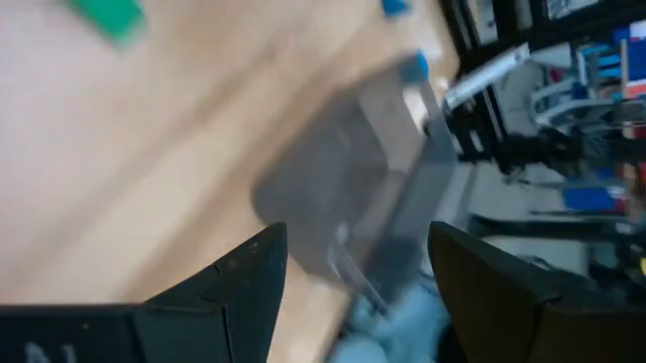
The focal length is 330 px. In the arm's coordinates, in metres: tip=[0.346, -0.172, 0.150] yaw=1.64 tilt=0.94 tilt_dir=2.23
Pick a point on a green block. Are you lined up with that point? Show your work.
Green block: pixel (115, 15)
Going straight down, the gripper lands at: (165, 231)
Gap right in the picture ≈ -0.039 m
Gap up in the picture ≈ 0.126 m
Picture right, in the arm's axes = (cos(yaw), sin(yaw)) = (cos(1.64), sin(1.64)) = (-0.069, 0.998)
Picture up, in the arm's axes = (-sin(yaw), cos(yaw)) = (-0.998, -0.069)
Move = gap right × picture right + gap up × picture up = -0.039 × (-0.069, 0.998) + 0.126 × (-0.998, -0.069) = (-0.123, -0.048) m
Target = tip + move = (0.346, -0.172) + (-0.123, -0.048) = (0.223, -0.220) m
Distance to move = √((-0.123)² + (-0.048)²) = 0.132 m
Lined up (within 0.02 m)? 0.132 ≥ 0.02, so no
